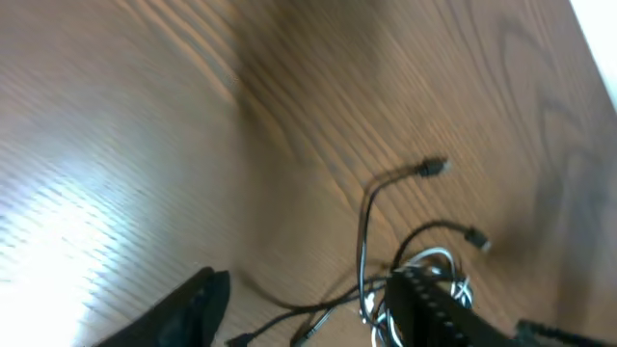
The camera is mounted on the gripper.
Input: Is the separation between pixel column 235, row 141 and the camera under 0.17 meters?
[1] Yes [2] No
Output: 2
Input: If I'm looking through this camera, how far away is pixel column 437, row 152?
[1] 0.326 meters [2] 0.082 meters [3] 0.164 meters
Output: 1
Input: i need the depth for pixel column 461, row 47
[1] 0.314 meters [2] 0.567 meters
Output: 1
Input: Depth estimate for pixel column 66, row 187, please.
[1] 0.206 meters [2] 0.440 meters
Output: 1
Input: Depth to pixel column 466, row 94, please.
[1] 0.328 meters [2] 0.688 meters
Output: 1
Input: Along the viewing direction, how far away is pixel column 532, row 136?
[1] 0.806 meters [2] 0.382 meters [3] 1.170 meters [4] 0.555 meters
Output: 2
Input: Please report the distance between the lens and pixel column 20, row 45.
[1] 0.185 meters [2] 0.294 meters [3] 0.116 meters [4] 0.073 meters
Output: 1
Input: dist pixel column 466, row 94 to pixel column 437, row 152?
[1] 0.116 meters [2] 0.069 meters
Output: 2
